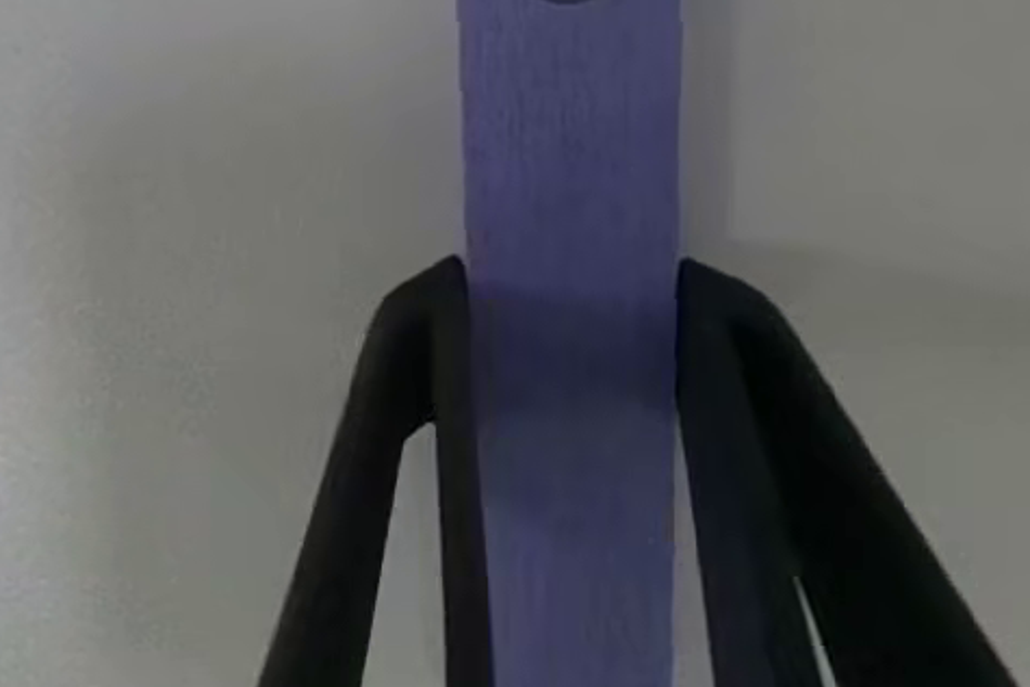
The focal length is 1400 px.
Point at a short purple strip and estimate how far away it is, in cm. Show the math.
Position in the image: (567, 146)
Edge pixels: (473, 320), (673, 320)
Apparent size = 673 - 473 = 200 px
Real size ≈ 1.6 cm
Distance from the camera = focal length · real size / apparent size = 1400 · 1.6 / 200 = 11.2 cm
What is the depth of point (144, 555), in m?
0.128
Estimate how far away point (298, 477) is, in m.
0.126
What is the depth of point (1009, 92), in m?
0.114
